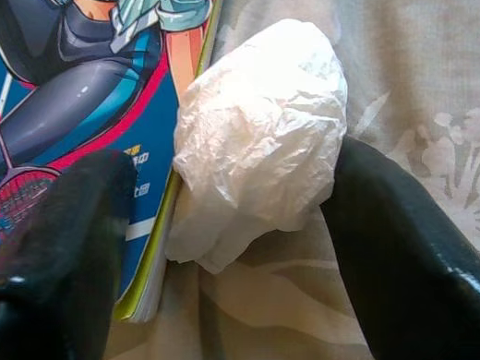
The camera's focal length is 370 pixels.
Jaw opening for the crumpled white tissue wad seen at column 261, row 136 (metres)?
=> Close to 0.040 metres.
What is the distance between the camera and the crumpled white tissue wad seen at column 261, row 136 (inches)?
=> Around 3.0 inches.
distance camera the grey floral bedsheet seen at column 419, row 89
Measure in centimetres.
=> Looks like 11.3 centimetres.
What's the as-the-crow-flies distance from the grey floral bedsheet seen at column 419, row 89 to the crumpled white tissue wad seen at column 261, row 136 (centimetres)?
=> About 6.8 centimetres, straight-line.
